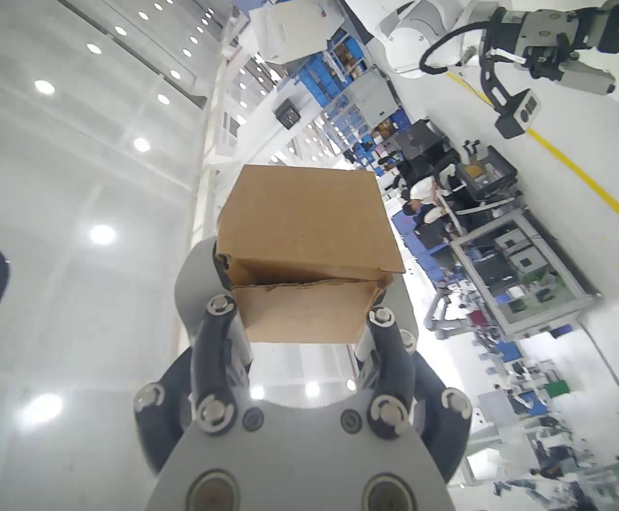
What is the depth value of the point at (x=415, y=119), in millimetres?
5266 millimetres
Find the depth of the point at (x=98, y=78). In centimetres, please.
516.3 centimetres
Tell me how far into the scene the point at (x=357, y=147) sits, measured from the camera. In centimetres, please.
739.6 centimetres
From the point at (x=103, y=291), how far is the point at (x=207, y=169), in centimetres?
452.4 centimetres
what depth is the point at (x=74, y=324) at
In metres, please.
3.597 metres
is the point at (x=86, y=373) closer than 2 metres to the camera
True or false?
False
